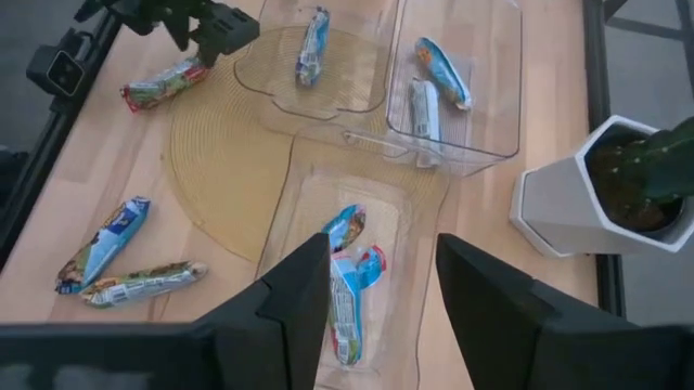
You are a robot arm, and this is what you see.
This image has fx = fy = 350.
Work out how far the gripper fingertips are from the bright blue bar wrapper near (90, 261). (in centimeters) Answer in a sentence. The separation between the fingertips and the bright blue bar wrapper near (90, 261) measures 40.6 centimeters.
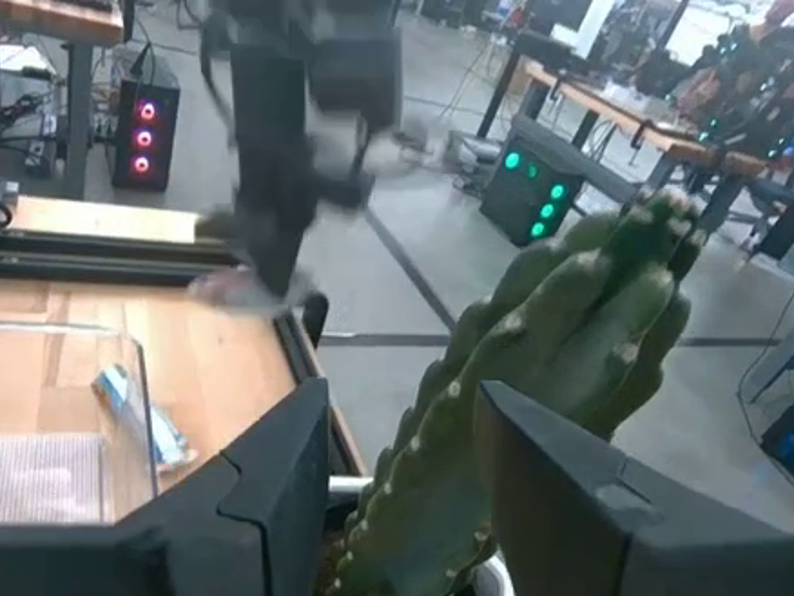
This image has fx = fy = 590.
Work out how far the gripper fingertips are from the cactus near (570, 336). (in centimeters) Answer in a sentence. The separation between the fingertips and the cactus near (570, 336) measures 7.9 centimeters.
